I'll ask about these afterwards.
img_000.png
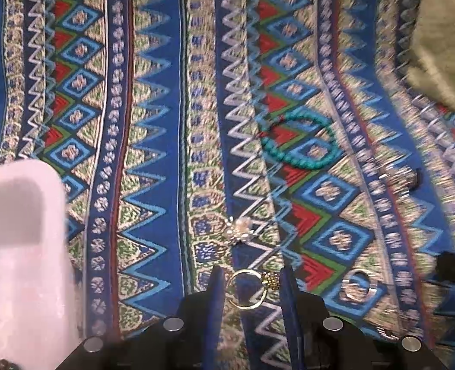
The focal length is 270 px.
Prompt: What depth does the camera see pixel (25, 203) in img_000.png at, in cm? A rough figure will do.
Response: 13 cm.

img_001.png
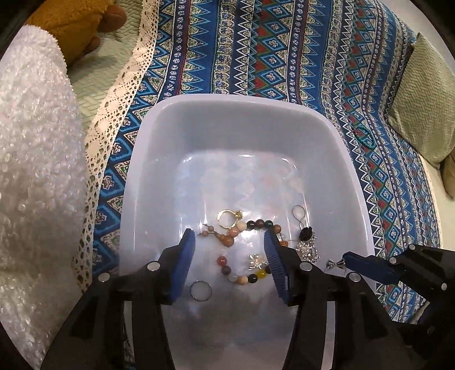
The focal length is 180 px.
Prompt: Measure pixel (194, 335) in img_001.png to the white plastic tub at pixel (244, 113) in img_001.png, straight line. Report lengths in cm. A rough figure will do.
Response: 24 cm.

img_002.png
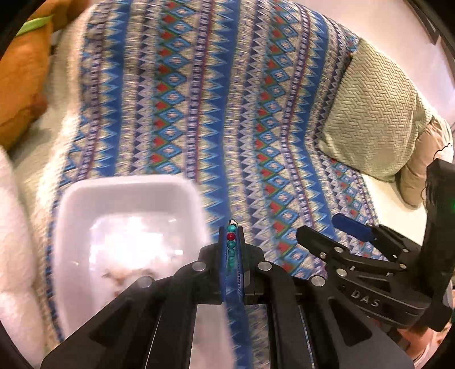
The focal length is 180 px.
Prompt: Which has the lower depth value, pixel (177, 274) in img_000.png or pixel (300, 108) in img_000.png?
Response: Pixel (177, 274) in img_000.png.

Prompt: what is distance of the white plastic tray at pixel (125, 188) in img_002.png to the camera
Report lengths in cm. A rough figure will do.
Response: 22 cm.

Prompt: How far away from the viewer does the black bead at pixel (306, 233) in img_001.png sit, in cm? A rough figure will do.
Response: 18 cm.

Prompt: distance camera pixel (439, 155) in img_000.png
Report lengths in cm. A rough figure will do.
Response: 20 cm.

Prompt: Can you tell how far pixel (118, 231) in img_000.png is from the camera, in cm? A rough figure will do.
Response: 18 cm.

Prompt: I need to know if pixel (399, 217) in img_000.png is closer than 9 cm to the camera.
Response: Nope.

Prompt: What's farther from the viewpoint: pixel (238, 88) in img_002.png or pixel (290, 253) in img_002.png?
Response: Pixel (238, 88) in img_002.png.

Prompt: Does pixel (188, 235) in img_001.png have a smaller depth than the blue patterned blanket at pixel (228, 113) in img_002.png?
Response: Yep.

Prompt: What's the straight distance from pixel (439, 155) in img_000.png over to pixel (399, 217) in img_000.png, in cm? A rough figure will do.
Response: 10 cm.

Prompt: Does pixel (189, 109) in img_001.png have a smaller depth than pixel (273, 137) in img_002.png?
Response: Yep.

